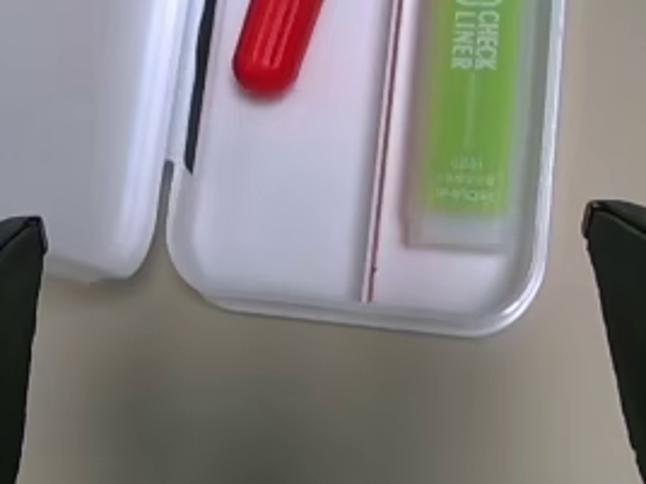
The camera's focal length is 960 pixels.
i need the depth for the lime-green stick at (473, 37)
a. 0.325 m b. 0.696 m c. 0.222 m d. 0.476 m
c.
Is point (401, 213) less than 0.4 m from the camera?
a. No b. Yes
b.
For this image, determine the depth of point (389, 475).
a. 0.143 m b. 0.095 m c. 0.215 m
c.
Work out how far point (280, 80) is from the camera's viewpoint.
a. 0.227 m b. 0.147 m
a.
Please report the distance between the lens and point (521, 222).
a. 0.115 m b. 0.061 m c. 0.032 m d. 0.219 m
d.
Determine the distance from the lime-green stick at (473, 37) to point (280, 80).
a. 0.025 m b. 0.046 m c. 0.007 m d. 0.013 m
b.
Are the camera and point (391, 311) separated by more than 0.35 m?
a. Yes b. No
b.
